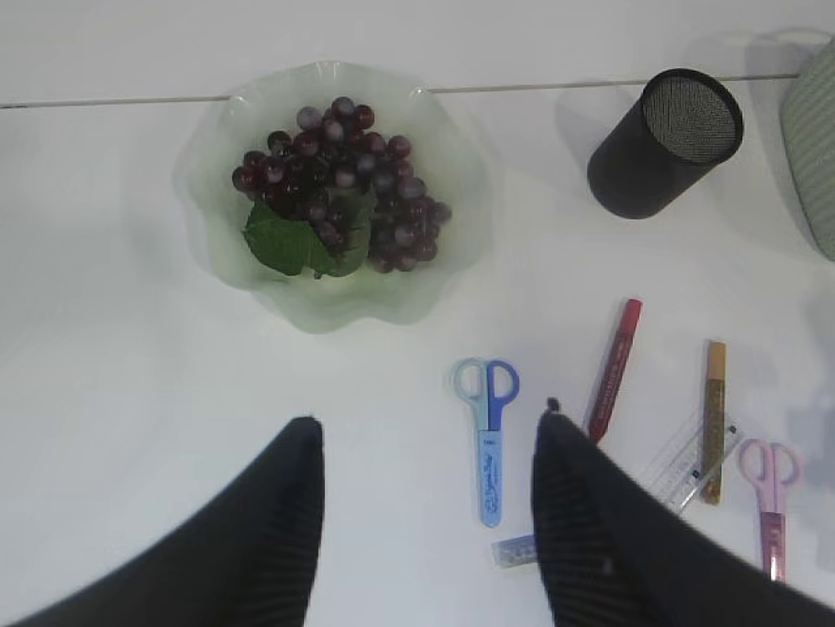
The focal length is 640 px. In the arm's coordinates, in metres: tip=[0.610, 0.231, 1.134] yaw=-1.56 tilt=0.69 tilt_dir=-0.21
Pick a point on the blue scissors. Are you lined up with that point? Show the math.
Blue scissors: at (485, 433)
Where the gripper would land, going straight down: (333, 482)
Gap right in the picture ≈ 0.113 m
Gap up in the picture ≈ 0.038 m
Picture right, in the arm's axes = (cos(yaw), sin(yaw)) = (cos(-1.56), sin(-1.56)) = (0.011, -1.000)
Picture up, in the arm's axes = (-sin(yaw), cos(yaw)) = (1.000, 0.011)
Move = gap right × picture right + gap up × picture up = 0.113 × (0.011, -1.000) + 0.038 × (1.000, 0.011) = (0.039, -0.113) m
New position = tip + move = (0.610, 0.231) + (0.039, -0.113) = (0.649, 0.118) m
Distance to move = √(0.039² + (-0.113)²) = 0.120 m
Lined up (within 0.02 m)? 0.120 ≥ 0.02, so no
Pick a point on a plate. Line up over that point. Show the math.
Plate: at (444, 145)
Where the gripper would land, going straight down: (333, 482)
Gap right in the picture ≈ 0.074 m
Gap up in the picture ≈ 0.256 m
Picture right, in the arm's axes = (cos(yaw), sin(yaw)) = (cos(-1.56), sin(-1.56)) = (0.011, -1.000)
Picture up, in the arm's axes = (-sin(yaw), cos(yaw)) = (1.000, 0.011)
Move = gap right × picture right + gap up × picture up = 0.074 × (0.011, -1.000) + 0.256 × (1.000, 0.011) = (0.257, -0.071) m
New position = tip + move = (0.610, 0.231) + (0.257, -0.071) = (0.867, 0.160) m
Distance to move = √(0.257² + (-0.071)²) = 0.267 m
Lined up to begin with (within 0.02 m)? 0.267 ≥ 0.02, so no
